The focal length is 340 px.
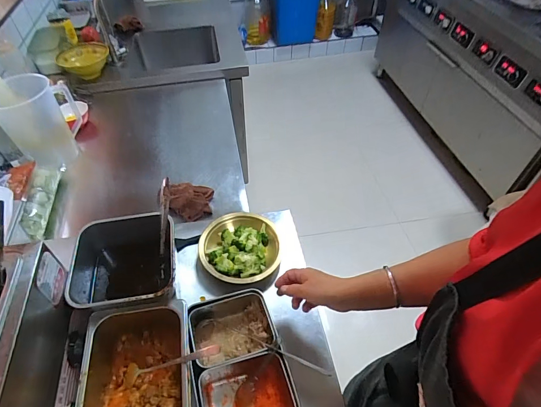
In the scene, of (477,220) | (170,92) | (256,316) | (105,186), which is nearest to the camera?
(256,316)

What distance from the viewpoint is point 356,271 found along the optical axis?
182.6 cm

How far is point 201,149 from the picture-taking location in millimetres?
1024

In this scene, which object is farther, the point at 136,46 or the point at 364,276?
the point at 136,46

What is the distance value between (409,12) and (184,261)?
2132 mm

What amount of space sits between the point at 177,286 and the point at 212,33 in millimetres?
1390

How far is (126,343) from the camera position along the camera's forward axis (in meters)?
0.576

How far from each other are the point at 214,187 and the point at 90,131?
52.3cm

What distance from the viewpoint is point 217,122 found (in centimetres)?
111.1

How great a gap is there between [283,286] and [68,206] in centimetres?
70.5

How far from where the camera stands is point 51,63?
46.75 inches

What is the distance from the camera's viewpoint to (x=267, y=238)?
74.6 cm

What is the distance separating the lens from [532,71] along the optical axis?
1.438 meters

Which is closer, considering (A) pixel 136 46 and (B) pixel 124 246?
(B) pixel 124 246

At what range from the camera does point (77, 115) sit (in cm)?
97.8

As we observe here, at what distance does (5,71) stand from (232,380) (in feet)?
3.552

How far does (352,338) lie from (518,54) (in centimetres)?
141.5

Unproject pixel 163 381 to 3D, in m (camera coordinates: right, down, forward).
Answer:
(-0.172, 0.286, 0.531)

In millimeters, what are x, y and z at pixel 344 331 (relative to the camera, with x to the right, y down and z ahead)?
(168, 298, 807)

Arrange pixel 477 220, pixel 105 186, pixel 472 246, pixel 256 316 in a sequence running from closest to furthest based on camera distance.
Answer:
pixel 472 246
pixel 256 316
pixel 105 186
pixel 477 220

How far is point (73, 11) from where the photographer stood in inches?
61.27

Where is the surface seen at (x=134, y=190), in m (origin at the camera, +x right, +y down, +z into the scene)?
(-0.382, -0.035, 0.930)

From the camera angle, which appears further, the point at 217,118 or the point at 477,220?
the point at 477,220
